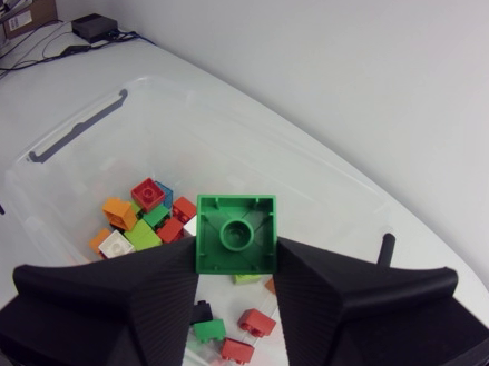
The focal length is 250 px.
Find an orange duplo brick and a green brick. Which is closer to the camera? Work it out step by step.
Orange duplo brick: at (117, 209), depth ≈ 26.0 cm
Green brick: at (235, 241), depth ≈ 10.0 cm
Comparison: 10.0 < 26.0
Answer: green brick
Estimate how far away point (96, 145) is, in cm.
23.1
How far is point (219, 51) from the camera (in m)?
0.560
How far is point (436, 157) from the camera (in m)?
0.343
